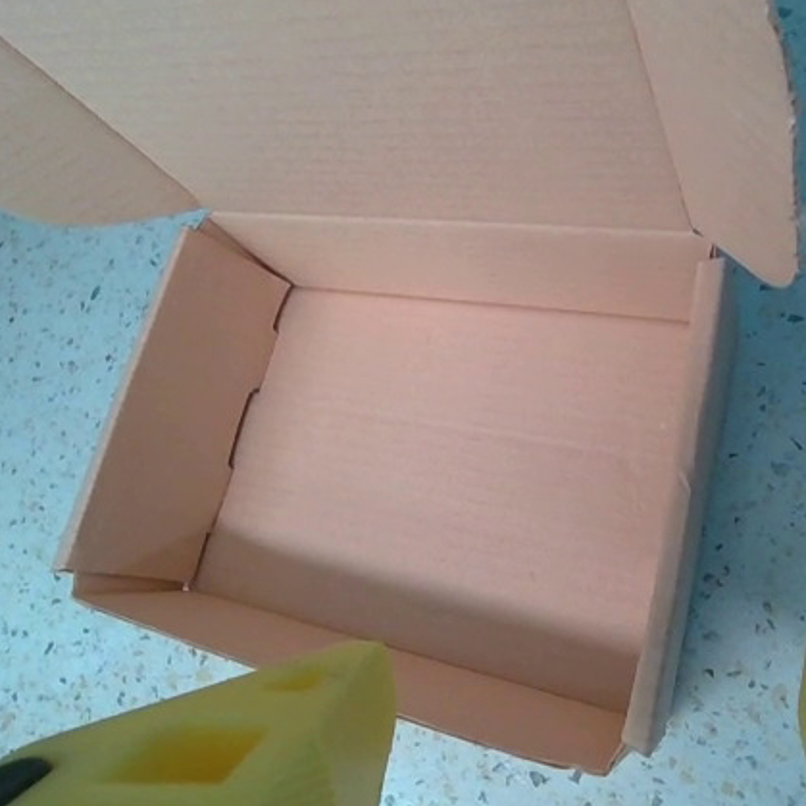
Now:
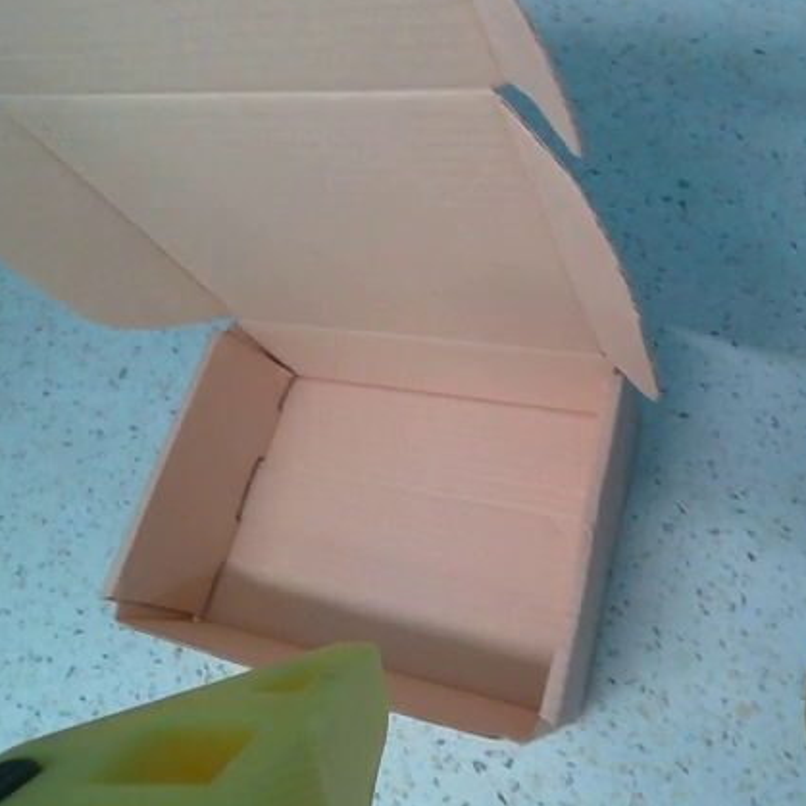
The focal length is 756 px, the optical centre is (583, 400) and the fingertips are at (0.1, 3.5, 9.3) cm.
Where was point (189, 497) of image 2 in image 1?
[162, 440]
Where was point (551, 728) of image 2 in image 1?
[638, 750]
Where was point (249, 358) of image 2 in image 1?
[229, 263]
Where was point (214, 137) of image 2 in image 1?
out of view
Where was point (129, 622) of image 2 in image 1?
[90, 600]
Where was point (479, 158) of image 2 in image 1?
out of view
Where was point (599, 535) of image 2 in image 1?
[695, 483]
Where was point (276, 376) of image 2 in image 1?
[267, 286]
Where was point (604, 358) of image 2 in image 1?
[700, 239]
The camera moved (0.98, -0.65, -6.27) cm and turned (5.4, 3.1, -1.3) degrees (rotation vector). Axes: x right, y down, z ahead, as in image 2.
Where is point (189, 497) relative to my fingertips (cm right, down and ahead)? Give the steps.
In image 1: (162, 440)
Lens distortion: small
Without the rotation = (162, 440) rotated by (-5.4, -3.1, 1.3) degrees = (101, 504)
Disparity in x = 101 - 189 = -88 px
Pixels from centre = 101 - 583 = -482 px
Depth = (focal length * move right - pixels from centre * move ahead) / disparity = (756 * 0.98 - (-482) * (-6.27)) / (-88) = (740.88 - 3022.14) / (-88) = -2281.26 / (-88) = 25.9 cm
Right of the camera = (x - centre x) * depth / focal length = (189 - 583) * 25.9 / 756 = -13.5 cm
Down from the camera = (y - centre y) * depth / focal length = (497 - 400) * 25.9 / 756 = 3.3 cm
From the fingertips = (right, down, depth) - fingertips = (-13.5, 3.3, 25.9) - (0.1, 3.5, 9.3) = (-13.6, -0.2, 16.6) cm
Between the fingers? no
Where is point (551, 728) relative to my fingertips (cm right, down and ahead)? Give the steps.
In image 1: (638, 750)
Lens distortion: small
Without the rotation = (638, 750) rotated by (-5.4, -3.1, 1.3) degrees = (590, 841)
Disparity in y = 841 - 728 = 113 px
Pixels from centre = 841 - 400 = 441 px
Depth = (focal length * move down - pixels from centre * move ahead) / disparity = (756 * (-0.65) - 441 * (-6.27)) / 113 = (-491.4 - (-2765.07)) / 113 = 2273.67 / 113 = 20.1 cm
Right of the camera = (x - centre x) * depth / focal length = (551 - 583) * 20.1 / 756 = -0.9 cm
Down from the camera = (y - centre y) * depth / focal length = (728 - 400) * 20.1 / 756 = 8.7 cm
From the fingertips = (right, down, depth) - fingertips = (-0.9, 8.7, 20.1) - (0.1, 3.5, 9.3) = (-1.0, 5.2, 10.8) cm
Between the fingers? no
